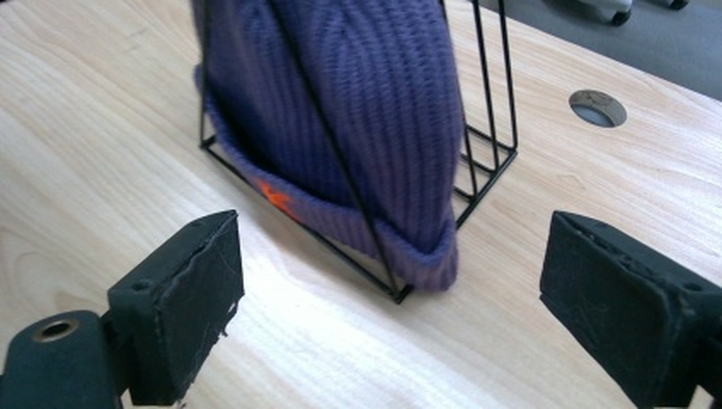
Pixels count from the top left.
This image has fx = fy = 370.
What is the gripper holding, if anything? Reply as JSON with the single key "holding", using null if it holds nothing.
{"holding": null}
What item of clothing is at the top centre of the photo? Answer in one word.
Beanie
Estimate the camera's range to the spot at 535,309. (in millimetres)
223
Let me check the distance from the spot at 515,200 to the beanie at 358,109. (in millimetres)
171
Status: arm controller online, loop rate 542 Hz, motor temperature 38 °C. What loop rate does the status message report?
542 Hz
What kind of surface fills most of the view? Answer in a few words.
A light wood-grain tabletop
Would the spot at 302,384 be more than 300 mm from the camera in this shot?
No.
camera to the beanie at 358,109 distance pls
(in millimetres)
144
